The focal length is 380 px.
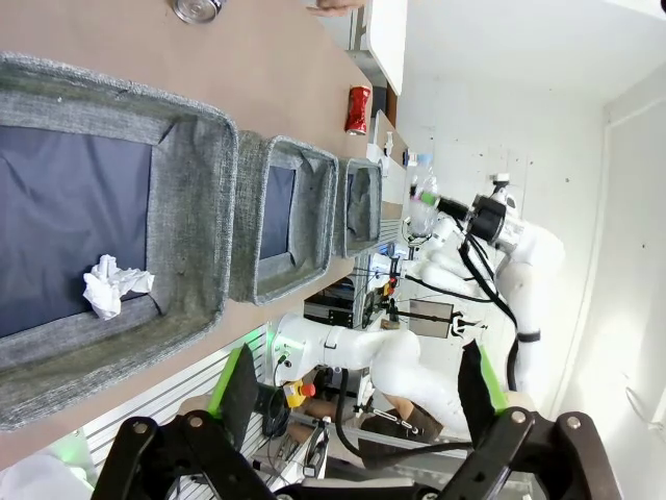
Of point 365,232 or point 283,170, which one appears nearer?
point 283,170

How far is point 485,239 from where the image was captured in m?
0.75

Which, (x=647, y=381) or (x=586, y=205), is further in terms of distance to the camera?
(x=586, y=205)

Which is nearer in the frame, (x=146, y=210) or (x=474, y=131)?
(x=146, y=210)

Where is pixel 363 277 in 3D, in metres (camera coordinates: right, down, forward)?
(0.137, 0.114, 1.945)

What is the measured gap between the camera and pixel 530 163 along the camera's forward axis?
3.08m

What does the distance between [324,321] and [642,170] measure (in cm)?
260.1

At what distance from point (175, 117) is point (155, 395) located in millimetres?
491

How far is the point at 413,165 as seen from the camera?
3.11 metres

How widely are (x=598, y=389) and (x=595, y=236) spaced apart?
1376mm

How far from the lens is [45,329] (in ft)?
0.81

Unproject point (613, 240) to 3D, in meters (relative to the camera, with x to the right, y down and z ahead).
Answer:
(2.334, -0.130, 2.584)

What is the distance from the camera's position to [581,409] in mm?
2575

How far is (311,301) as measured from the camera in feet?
7.52

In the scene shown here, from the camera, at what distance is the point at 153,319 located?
0.38 metres

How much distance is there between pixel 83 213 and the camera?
279 mm

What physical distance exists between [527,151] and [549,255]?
111.79 inches

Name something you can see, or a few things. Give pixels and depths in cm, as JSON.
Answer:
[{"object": "paper ball", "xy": [116, 286], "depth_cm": 29.3}]
